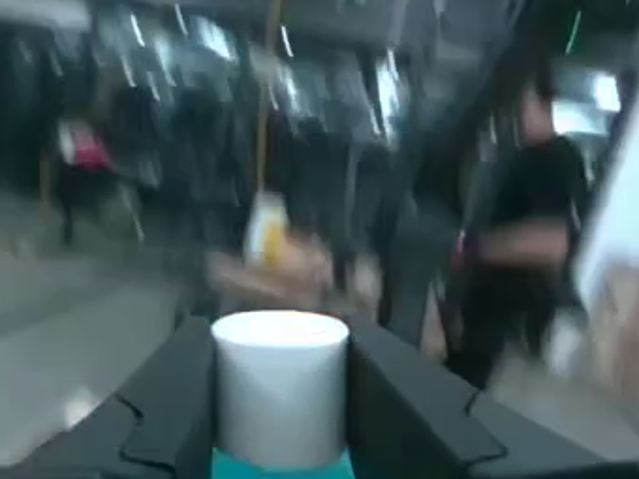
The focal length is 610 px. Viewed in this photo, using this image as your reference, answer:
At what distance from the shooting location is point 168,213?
4.785 meters

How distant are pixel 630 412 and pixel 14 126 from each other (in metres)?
5.162

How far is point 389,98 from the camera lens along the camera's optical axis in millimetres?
4466

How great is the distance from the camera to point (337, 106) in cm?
452.9

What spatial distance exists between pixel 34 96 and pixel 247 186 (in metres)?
1.981

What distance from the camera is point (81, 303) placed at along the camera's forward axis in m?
3.690

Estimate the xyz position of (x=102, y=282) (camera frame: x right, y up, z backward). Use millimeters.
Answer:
(-1559, -312, -4201)

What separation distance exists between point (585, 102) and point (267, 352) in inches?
196.46

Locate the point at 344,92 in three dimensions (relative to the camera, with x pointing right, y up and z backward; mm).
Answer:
(169, 1069, -4515)

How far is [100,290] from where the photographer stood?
13.181 feet

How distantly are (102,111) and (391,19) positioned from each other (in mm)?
2334

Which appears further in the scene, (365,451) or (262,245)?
(262,245)

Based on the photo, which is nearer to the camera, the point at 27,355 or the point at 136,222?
the point at 27,355

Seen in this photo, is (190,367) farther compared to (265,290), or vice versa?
(265,290)

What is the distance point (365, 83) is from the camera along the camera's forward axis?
4487mm

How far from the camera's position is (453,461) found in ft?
0.211

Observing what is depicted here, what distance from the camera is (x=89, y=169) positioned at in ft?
15.654
